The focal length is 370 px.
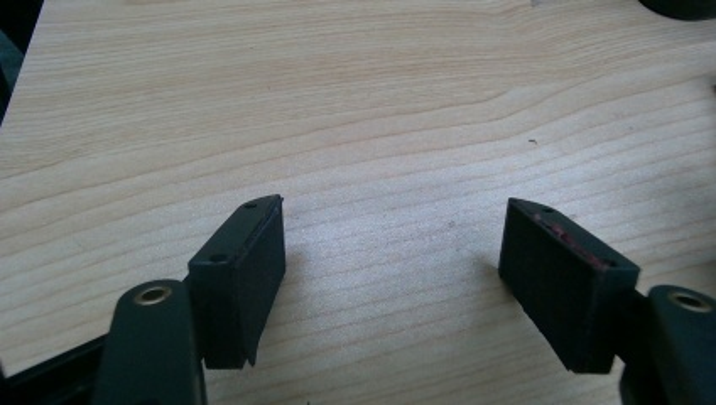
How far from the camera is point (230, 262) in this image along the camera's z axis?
2.56 inches

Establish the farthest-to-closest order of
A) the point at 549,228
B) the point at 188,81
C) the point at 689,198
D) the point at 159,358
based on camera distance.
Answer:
the point at 188,81 > the point at 689,198 > the point at 549,228 > the point at 159,358

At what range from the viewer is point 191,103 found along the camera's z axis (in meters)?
0.139

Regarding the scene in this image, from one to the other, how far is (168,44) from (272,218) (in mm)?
118

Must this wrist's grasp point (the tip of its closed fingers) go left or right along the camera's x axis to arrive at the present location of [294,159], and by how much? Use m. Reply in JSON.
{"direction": "left", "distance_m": 0.032}

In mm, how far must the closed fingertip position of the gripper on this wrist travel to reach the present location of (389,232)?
2

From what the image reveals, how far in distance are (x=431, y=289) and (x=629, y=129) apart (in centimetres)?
9.9

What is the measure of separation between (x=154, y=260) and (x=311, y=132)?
6.6 cm

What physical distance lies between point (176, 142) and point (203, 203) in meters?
0.029

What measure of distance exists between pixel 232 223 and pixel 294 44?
0.106 metres

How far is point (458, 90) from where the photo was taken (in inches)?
5.64

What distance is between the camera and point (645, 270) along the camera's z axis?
0.353 feet

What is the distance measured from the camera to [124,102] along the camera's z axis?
14.0 centimetres

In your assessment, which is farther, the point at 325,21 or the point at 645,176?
the point at 325,21

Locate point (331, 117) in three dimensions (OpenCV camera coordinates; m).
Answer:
(-0.010, -0.032, 0.136)

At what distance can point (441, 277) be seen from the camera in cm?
10.7

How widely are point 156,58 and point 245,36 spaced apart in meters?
0.038

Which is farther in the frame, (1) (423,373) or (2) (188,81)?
(2) (188,81)

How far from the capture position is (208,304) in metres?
0.067

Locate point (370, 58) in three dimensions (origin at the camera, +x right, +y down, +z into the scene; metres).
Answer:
(0.005, -0.060, 0.152)

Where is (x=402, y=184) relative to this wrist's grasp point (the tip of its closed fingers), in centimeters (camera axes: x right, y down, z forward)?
(0.5, -1.3, 0.9)

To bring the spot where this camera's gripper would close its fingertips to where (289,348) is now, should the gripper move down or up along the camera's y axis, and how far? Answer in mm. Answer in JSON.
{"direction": "down", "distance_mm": 32}

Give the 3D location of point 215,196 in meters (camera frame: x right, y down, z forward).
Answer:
(-0.047, -0.002, 0.120)

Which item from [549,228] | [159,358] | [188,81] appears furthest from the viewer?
[188,81]

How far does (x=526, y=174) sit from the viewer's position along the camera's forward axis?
124 millimetres

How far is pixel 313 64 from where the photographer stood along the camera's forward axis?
150 millimetres

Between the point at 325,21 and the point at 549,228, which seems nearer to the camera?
the point at 549,228
